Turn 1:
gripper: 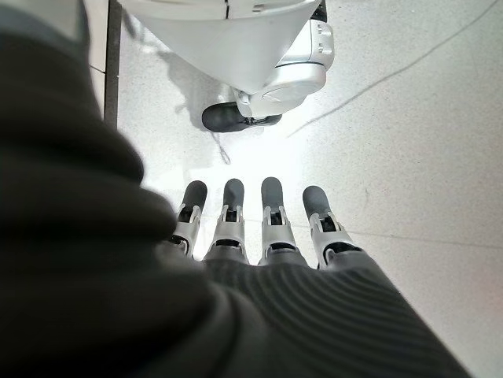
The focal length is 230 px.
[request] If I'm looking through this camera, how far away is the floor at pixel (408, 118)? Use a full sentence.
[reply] By my estimate, the floor at pixel (408, 118) is 20 inches from the camera.
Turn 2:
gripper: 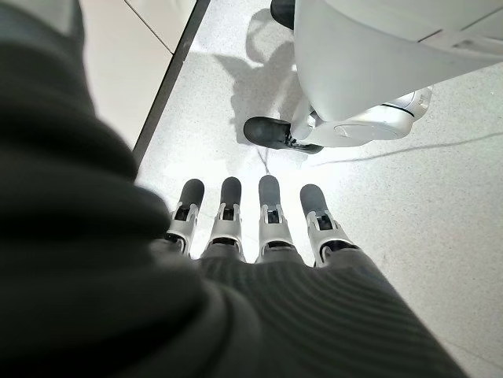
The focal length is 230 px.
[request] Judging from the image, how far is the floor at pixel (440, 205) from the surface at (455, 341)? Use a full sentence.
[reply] The distance of the floor at pixel (440, 205) from the surface at (455, 341) is about 12 inches.
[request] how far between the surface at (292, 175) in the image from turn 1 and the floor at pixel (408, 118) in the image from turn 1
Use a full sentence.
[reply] A string stretched from the surface at (292, 175) in the image from turn 1 to the floor at pixel (408, 118) in the image from turn 1 would measure 11 inches.
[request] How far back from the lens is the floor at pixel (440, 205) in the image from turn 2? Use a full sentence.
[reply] The floor at pixel (440, 205) in the image from turn 2 has a depth from the camera of 19 inches.
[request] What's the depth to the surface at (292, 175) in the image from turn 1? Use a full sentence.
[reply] Relative to the camera, the surface at (292, 175) in the image from turn 1 sits at a depth of 21 inches.
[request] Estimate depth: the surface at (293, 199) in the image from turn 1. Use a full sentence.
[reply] Seen from the camera, the surface at (293, 199) in the image from turn 1 lies at a depth of 22 inches.
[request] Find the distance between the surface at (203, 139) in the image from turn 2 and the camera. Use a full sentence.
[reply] The camera sees the surface at (203, 139) in the image from turn 2 at a depth of 21 inches.
